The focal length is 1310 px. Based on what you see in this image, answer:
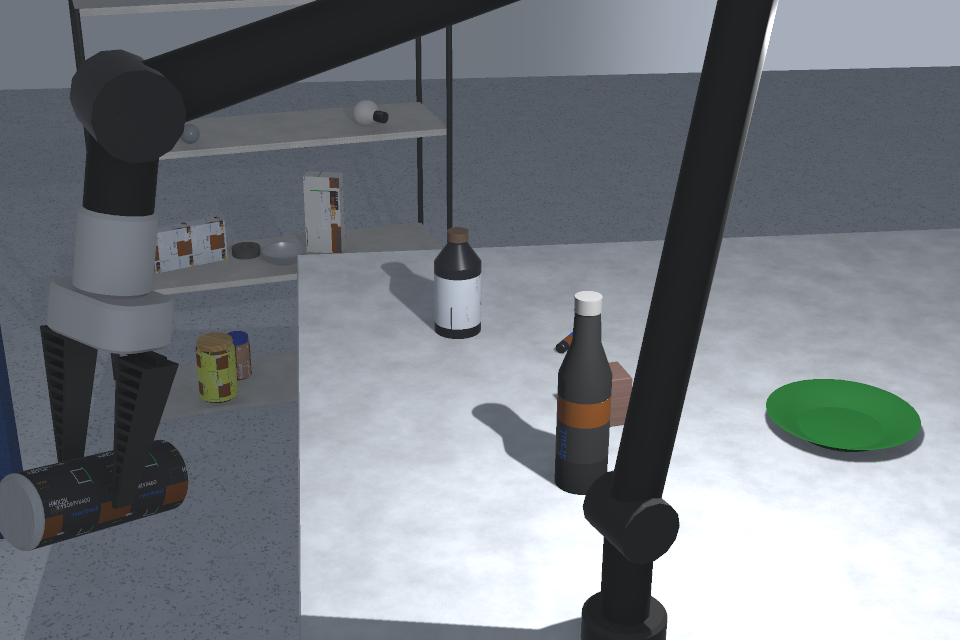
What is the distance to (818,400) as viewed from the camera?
1.679 metres

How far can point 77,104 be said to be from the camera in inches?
33.97

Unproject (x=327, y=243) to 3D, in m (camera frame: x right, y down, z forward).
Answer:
(-0.356, -0.179, 3.071)

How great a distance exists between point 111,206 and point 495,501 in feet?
2.350

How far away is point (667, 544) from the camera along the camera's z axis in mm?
1177

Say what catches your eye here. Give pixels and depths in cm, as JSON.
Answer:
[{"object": "can", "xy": [85, 496], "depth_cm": 89.5}]

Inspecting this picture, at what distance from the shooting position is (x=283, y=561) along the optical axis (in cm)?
249.4

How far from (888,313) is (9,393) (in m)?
1.607

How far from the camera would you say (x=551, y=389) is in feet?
5.646

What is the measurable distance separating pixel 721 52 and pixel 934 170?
4.012m

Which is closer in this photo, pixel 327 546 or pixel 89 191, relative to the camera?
pixel 89 191

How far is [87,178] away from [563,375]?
68.9 cm

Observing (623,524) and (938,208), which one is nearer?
(623,524)

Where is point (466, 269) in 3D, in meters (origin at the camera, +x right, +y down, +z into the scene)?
(-0.019, -0.070, 1.821)

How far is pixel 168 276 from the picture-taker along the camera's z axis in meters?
2.945

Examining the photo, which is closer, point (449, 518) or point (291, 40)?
point (291, 40)

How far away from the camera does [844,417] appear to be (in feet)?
5.404

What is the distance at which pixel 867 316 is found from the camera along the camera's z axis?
1.943 m
